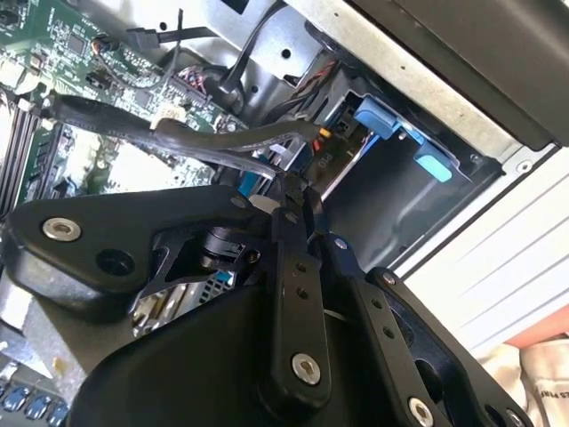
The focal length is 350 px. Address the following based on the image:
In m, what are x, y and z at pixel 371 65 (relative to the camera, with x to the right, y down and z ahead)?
(0.030, -0.050, 0.118)

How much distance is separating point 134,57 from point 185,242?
0.23 meters

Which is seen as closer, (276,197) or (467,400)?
(467,400)

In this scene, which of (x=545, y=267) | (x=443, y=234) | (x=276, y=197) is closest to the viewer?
(x=276, y=197)

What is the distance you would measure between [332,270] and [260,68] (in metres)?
0.21

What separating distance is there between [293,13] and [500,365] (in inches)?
23.16

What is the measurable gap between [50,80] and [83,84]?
0.089ft

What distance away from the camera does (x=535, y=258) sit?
35.1 centimetres

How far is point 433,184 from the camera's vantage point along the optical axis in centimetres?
18.4

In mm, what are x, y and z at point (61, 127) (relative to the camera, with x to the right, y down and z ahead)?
(-190, -73, 299)

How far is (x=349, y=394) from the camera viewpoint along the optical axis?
70mm

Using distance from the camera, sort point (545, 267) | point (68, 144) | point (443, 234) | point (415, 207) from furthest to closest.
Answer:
point (545, 267)
point (68, 144)
point (415, 207)
point (443, 234)

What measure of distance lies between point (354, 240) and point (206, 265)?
0.13 meters

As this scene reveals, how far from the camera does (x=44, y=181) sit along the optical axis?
0.33m

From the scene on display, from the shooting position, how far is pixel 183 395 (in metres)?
0.06

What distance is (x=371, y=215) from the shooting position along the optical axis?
220 millimetres

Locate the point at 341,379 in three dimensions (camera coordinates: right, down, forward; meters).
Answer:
(0.012, 0.035, 0.073)

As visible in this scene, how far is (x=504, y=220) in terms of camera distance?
13.06 inches

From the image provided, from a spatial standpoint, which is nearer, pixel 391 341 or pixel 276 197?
pixel 391 341

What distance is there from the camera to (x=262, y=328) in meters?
0.08

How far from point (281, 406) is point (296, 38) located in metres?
0.17

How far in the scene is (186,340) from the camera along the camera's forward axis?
0.07 meters

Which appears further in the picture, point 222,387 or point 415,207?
point 415,207
